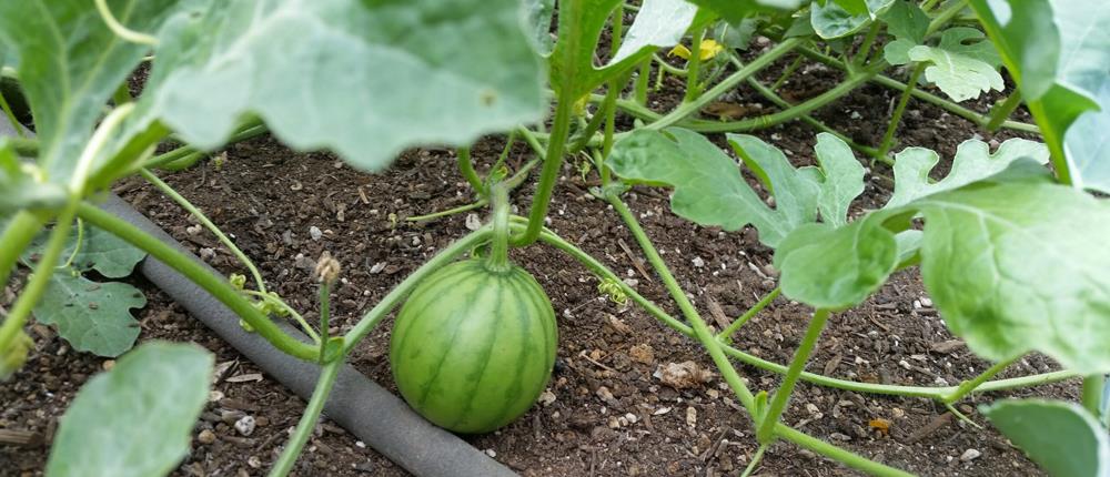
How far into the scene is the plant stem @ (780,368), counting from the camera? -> Roughly 24.4 in.
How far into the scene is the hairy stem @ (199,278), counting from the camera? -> Roughly 18.7 in.
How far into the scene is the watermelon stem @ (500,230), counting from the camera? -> Roughly 23.1 in.
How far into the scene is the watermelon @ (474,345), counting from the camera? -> Roughly 22.3 in.
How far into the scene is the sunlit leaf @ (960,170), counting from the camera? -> Roughly 21.2 in.
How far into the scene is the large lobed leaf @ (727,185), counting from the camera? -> Roughly 20.6 in.
